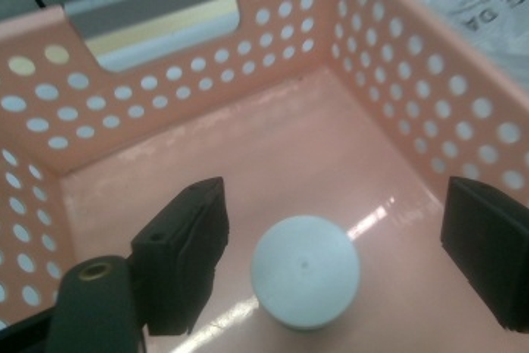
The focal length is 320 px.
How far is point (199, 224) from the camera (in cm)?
7.7
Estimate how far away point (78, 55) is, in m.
0.158
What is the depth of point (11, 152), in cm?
16.4
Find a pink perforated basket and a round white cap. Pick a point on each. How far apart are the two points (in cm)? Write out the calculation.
Pink perforated basket: pixel (507, 133), depth ≈ 13.2 cm
Round white cap: pixel (304, 269), depth ≈ 11.7 cm
Difference across the image ≈ 9.9 cm
Depth difference = 13.2 − 11.7 = 1.5 cm
Total distance = √(difference across the image² + depth difference²) = √(9.9² + 1.5²) = 10.0 cm
